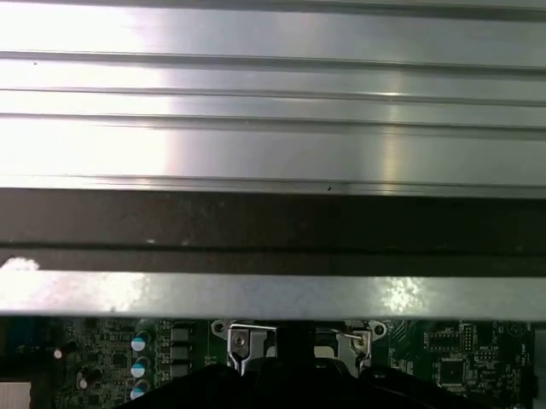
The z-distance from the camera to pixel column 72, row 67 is 21.3cm.
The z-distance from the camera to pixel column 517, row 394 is 20.3cm.
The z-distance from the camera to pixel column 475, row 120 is 22.6cm.
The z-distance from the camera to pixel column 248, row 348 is 19.4cm.
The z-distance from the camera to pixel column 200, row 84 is 21.9cm.
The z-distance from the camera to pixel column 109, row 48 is 21.2cm.
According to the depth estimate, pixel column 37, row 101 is 21.4cm from the camera.
